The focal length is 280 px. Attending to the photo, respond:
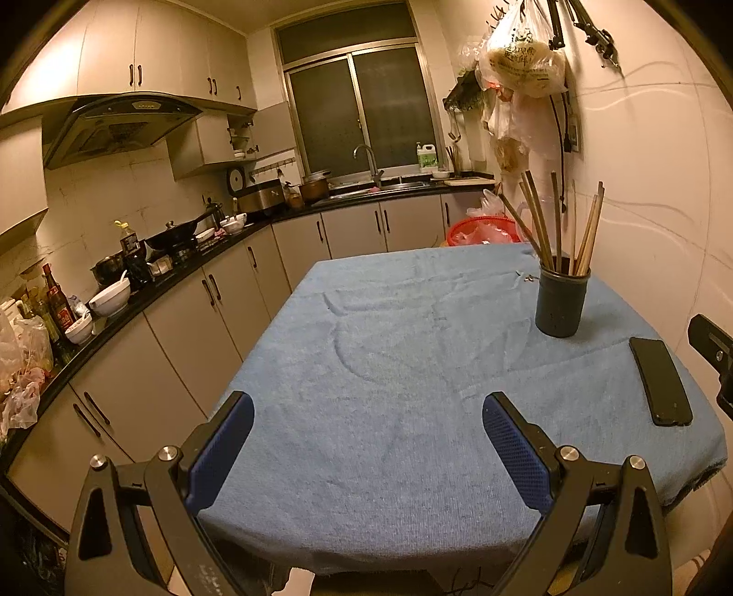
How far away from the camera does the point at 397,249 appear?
1706 millimetres

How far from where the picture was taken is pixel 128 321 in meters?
0.673

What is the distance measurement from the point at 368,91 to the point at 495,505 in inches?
96.58

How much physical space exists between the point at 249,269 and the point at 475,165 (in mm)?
1616

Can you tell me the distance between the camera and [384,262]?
698 millimetres

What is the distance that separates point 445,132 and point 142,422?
94.28 inches

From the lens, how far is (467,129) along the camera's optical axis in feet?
5.080

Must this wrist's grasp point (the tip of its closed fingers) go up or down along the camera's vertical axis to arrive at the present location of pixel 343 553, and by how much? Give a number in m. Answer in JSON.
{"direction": "down", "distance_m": 0.154}

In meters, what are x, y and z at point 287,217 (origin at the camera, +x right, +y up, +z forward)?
(-0.505, 0.617, 1.673)

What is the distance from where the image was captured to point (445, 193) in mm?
1477

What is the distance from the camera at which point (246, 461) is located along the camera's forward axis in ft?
0.831

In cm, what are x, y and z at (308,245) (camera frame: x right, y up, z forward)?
(-37.5, 45.0, 175.6)

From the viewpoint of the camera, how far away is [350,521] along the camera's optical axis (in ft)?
0.618

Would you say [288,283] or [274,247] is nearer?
[274,247]

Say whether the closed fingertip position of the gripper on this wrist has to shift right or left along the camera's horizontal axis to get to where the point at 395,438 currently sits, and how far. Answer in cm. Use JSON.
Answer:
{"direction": "right", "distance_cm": 3.0}

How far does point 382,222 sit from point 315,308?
1.226 metres

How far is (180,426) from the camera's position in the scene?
0.842 meters

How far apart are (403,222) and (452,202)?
0.320 m

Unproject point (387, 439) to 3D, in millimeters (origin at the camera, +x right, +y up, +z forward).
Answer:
(22, -126, 263)

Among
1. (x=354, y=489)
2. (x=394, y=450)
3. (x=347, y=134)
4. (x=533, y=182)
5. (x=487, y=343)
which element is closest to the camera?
(x=354, y=489)

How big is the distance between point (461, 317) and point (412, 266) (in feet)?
0.812

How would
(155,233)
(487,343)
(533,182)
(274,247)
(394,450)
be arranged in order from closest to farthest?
(394,450)
(533,182)
(487,343)
(155,233)
(274,247)

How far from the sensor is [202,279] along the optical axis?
1.072 metres

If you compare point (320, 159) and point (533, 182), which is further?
point (320, 159)

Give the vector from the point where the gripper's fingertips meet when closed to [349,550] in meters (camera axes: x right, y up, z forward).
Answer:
(-0.013, -0.152, 0.034)

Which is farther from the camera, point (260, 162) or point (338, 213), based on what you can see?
point (260, 162)

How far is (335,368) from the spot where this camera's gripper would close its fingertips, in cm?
25.4
